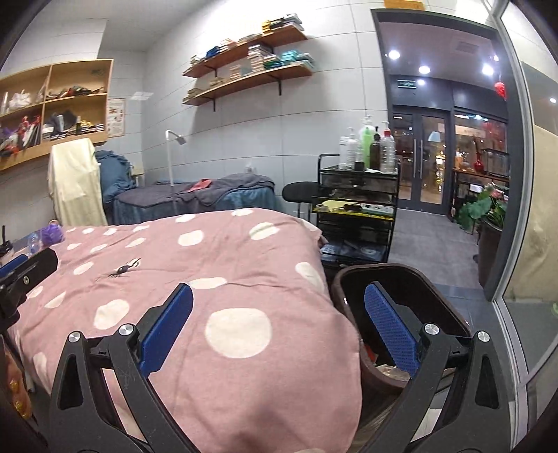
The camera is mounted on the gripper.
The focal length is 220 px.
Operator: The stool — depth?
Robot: 4.2 feet
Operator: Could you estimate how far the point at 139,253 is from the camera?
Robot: 1.4 feet
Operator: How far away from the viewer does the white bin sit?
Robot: I can't answer that: there isn't a white bin in the photo.
